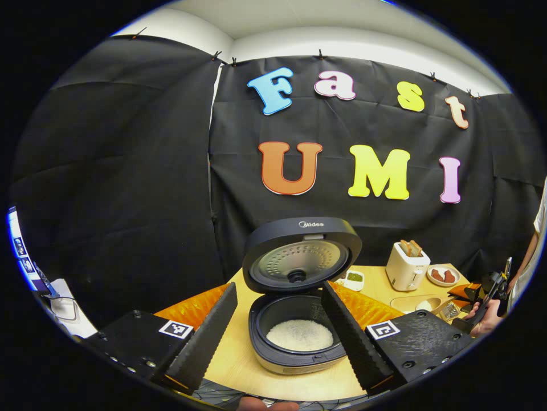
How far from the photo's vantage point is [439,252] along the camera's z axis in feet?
2.125

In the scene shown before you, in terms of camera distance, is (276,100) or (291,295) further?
(276,100)

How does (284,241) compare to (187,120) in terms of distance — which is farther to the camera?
(187,120)

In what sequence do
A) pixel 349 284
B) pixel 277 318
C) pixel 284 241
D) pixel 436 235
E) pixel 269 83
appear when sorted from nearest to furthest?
pixel 284 241 → pixel 277 318 → pixel 349 284 → pixel 436 235 → pixel 269 83

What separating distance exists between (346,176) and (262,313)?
2.458 ft

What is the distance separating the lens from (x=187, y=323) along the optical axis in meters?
0.072

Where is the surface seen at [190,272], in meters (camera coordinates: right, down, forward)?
(-0.449, 0.396, 0.840)

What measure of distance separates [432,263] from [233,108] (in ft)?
4.892

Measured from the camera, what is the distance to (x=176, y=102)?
64.6 cm

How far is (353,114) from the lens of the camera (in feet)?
2.419

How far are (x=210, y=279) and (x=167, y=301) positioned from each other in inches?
12.59

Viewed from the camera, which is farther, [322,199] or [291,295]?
[322,199]

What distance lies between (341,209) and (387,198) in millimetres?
251

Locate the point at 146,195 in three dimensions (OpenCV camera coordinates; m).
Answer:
(-0.539, -0.050, 0.634)

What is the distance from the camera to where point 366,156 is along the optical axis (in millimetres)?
772

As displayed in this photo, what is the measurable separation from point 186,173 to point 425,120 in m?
1.285

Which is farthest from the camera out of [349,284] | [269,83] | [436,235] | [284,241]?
[269,83]

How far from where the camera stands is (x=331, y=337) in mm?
303

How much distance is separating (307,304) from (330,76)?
1130 millimetres

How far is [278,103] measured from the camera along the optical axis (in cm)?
81.5

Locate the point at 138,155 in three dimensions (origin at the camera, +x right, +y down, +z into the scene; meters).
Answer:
(-0.562, -0.233, 0.568)

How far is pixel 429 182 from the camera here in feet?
2.191

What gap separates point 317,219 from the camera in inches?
10.43
